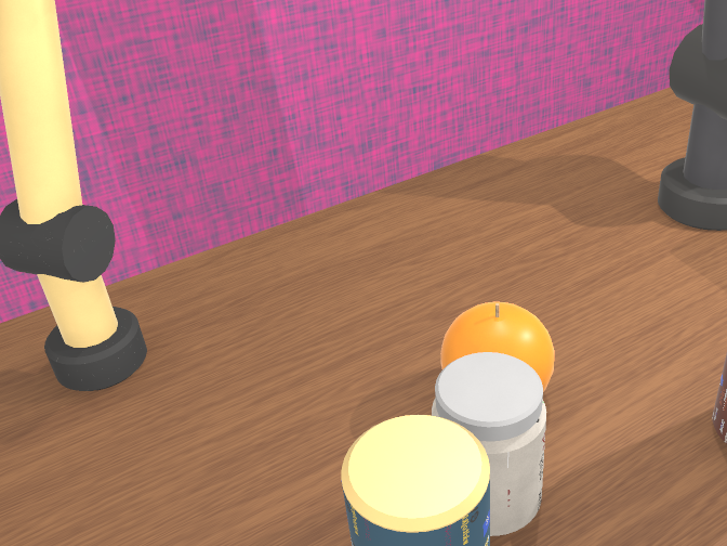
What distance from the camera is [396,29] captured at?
3.379 feet

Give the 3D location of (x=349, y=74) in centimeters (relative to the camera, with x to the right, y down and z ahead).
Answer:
(-1.8, -26.3, 102.6)

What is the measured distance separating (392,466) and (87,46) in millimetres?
659

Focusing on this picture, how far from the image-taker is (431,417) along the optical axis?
0.406m

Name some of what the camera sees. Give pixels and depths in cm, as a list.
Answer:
- jar [503,428]: 41.6 cm

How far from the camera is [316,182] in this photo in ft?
3.541

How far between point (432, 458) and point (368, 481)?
34 millimetres

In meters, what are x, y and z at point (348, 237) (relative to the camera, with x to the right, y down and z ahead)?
(-0.014, -0.035, 0.770)

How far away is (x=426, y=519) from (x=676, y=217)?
1.625ft

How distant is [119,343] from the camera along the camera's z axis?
1.997 feet

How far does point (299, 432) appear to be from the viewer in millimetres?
559

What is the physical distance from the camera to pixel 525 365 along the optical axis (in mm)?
449

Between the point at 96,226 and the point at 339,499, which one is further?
the point at 96,226

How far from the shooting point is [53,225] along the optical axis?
546mm

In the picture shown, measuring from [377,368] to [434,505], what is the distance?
25.0 centimetres

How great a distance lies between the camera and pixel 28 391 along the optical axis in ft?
2.050
